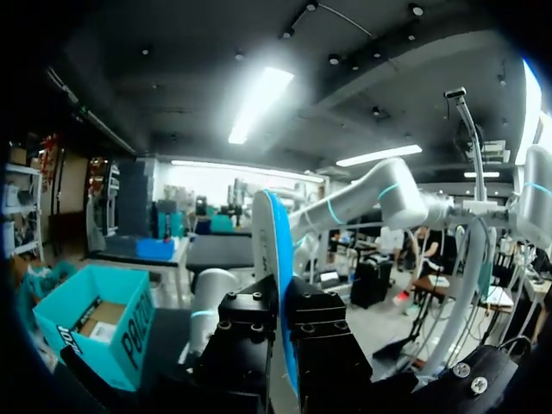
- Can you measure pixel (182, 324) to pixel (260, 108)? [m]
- about 2.409 meters
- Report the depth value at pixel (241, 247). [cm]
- about 174.9 centimeters
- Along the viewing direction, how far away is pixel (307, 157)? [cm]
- about 545.5 centimeters
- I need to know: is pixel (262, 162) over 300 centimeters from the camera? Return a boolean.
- true
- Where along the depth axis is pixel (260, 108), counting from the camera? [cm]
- about 211.6 centimeters
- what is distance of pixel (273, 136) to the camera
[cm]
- about 407.1 centimeters
